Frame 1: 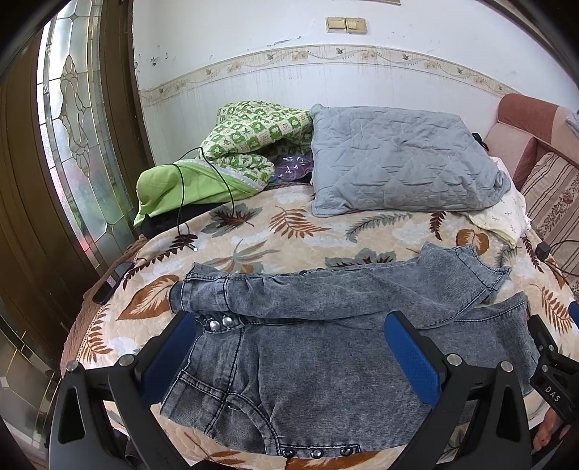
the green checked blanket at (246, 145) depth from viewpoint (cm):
62.2
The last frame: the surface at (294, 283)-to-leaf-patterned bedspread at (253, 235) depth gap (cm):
21.7
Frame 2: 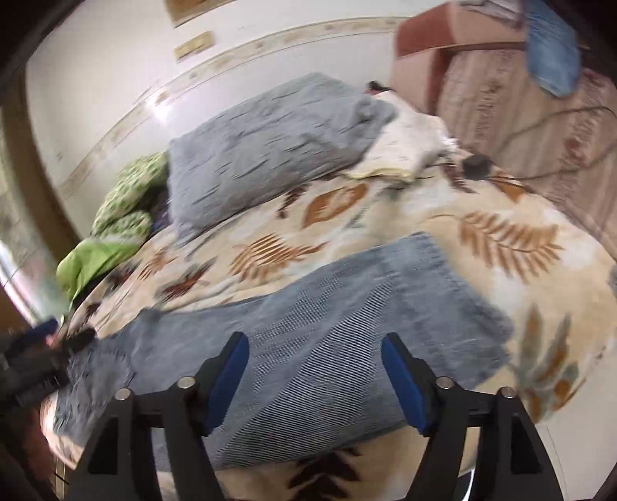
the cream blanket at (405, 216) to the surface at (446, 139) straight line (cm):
36.1
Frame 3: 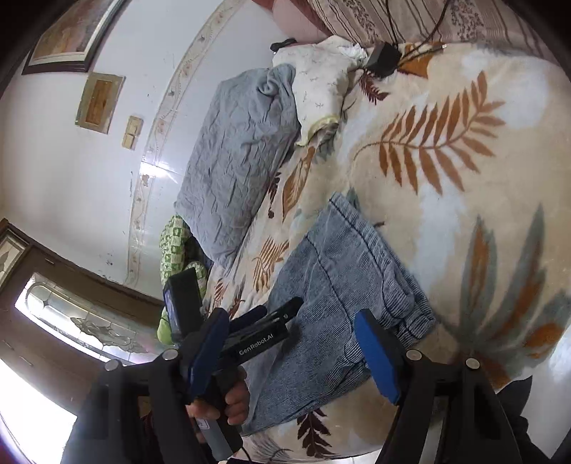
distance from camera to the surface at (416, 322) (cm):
11.6
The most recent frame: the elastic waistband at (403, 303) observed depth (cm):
11.2
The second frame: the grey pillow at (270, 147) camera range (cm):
49.6
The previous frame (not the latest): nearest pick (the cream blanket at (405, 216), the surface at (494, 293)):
surface at (494, 293)
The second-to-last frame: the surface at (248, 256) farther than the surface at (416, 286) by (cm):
19.0
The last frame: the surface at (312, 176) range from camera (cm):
32.0
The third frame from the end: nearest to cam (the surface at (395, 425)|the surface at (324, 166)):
surface at (395, 425)
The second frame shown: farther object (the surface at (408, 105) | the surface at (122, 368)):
surface at (408, 105)
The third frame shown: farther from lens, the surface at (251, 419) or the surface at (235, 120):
surface at (235, 120)
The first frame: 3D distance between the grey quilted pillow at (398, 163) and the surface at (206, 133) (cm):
91.9
